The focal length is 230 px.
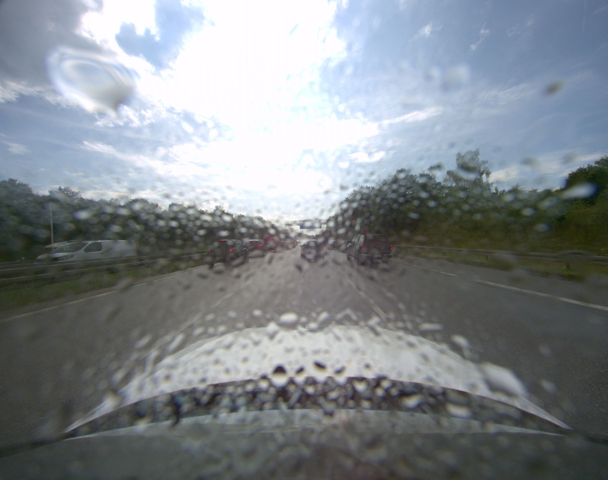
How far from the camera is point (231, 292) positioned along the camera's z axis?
261 inches

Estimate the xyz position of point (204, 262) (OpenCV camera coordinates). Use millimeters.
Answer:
(-6904, 1602, 15195)

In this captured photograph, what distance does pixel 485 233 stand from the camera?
21.9m

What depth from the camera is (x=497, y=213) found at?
24.7m

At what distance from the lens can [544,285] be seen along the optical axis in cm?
689

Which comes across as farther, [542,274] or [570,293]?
[542,274]

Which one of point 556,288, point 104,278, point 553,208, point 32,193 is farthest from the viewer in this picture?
point 32,193

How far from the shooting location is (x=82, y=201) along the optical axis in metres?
59.6

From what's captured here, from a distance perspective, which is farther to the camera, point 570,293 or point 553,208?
point 553,208

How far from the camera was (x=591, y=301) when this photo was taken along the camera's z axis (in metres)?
5.19

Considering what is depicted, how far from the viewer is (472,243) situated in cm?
2203

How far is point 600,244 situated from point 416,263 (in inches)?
398

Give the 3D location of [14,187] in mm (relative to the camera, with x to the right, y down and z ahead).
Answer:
(-60513, -10495, 46909)

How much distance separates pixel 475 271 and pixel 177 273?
13.8 metres

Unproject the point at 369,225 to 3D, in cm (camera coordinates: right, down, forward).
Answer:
(1466, -318, 5469)

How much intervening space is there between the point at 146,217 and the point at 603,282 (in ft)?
297

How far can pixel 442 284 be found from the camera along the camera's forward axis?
744 cm

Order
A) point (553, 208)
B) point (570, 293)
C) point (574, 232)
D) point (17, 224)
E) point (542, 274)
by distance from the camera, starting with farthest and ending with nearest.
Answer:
1. point (17, 224)
2. point (553, 208)
3. point (574, 232)
4. point (542, 274)
5. point (570, 293)

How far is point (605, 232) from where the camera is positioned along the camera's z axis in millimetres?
13439

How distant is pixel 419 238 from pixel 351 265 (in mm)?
21795

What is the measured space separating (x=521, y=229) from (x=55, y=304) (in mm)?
27803

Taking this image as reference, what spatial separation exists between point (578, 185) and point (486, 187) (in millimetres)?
24149

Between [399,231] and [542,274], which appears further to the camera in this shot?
[399,231]
